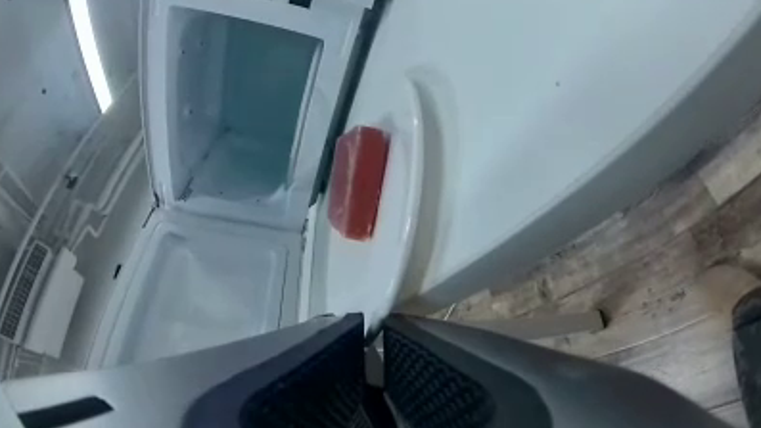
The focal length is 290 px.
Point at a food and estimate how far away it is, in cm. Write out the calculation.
Position in the image: (359, 181)
Opposite edges: (346, 237), (366, 127)
Apparent span = √((366 − 346)² + (237 − 127)²) = 112 px
Physical span ≈ 6.5 cm
Distance from the camera = focal length × physical span ÷ apparent span = 290 × 6.5 ÷ 112 = 16.8 cm
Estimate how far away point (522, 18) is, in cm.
7.6
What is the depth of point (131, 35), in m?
3.23
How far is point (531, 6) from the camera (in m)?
0.07
